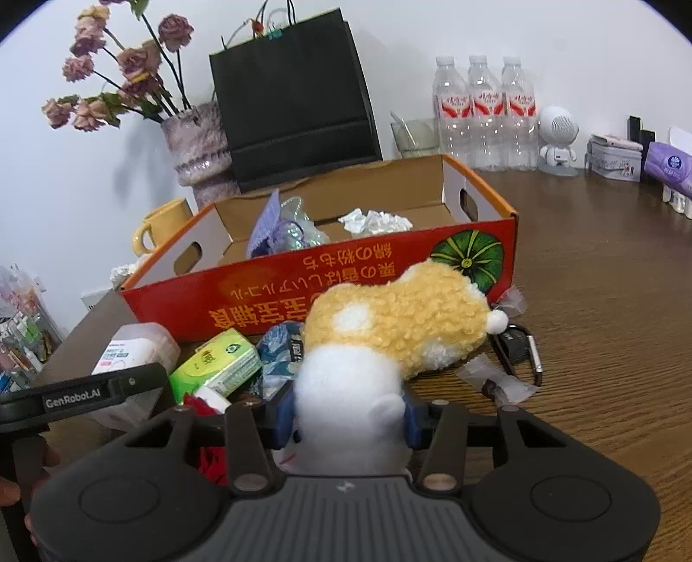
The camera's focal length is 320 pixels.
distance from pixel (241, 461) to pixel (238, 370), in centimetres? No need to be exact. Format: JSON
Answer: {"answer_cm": 15}
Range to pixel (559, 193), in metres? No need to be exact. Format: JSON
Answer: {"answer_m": 0.40}
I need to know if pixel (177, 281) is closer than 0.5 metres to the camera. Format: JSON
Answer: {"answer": true}
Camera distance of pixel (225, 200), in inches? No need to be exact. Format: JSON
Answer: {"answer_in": 16}
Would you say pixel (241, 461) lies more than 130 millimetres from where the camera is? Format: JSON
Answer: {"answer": false}
